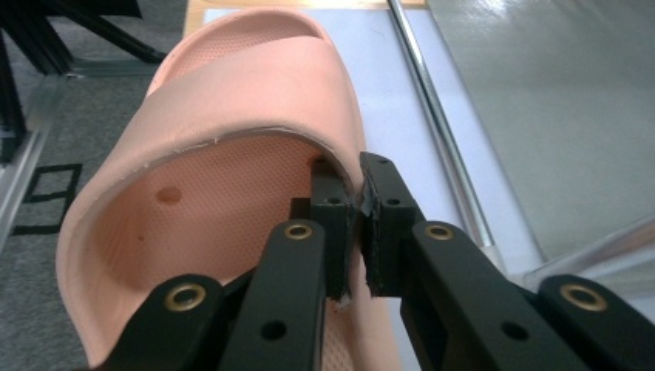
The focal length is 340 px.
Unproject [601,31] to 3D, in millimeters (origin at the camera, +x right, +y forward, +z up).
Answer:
(217, 261, 120)

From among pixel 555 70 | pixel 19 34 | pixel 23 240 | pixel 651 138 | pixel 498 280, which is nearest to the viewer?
pixel 498 280

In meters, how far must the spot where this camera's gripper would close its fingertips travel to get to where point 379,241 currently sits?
0.03

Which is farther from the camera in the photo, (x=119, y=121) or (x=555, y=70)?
(x=119, y=121)

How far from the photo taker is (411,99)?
0.20 meters

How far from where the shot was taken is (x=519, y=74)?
226mm

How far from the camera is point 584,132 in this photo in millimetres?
203

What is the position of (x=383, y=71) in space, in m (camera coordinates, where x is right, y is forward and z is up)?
(0.037, 0.215, 0.073)

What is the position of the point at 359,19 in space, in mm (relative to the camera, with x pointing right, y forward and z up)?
(24, 242, 120)

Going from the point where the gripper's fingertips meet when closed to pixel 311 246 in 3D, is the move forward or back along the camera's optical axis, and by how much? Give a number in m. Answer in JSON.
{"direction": "back", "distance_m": 0.041}

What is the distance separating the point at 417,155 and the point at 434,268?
0.12 m

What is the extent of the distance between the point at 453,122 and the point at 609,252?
98 millimetres

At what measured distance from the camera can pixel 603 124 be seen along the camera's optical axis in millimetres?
207

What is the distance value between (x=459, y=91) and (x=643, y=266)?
0.13 m

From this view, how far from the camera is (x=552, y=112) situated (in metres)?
0.21

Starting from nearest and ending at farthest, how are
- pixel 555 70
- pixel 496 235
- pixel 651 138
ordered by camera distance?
pixel 496 235, pixel 651 138, pixel 555 70

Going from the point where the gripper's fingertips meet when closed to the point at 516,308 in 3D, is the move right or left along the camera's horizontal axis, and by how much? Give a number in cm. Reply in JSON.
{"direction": "right", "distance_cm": 2.1}

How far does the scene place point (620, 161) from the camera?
192mm

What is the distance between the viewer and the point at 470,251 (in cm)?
7.0

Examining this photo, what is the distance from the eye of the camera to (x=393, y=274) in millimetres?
84

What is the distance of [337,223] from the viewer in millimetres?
83

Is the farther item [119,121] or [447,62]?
[119,121]

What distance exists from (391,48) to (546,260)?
15.9cm

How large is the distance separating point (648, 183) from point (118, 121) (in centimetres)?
115.0

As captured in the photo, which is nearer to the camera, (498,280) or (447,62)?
(498,280)

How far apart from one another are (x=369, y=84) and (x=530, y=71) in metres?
0.12

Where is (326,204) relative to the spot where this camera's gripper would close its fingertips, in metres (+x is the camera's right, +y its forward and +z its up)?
(-0.011, -0.030, 0.002)
